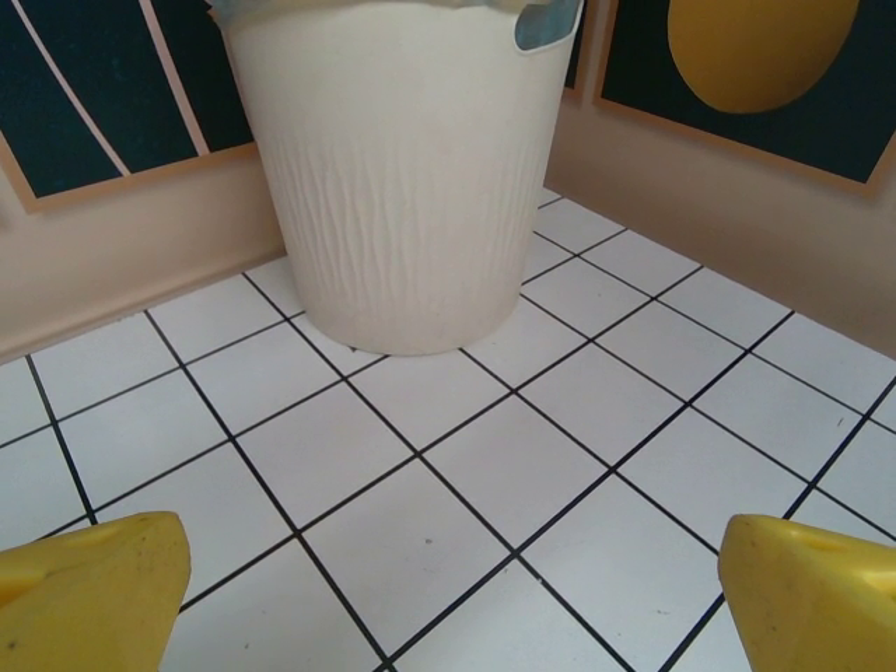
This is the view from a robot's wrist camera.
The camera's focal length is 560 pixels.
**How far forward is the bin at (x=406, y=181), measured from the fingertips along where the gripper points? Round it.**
12in

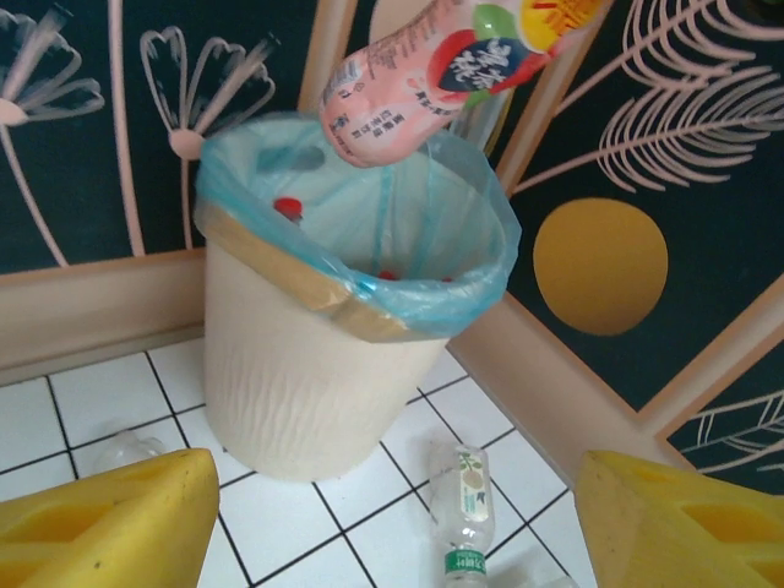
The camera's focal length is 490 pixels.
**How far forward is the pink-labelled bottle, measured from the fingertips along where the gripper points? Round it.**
9in

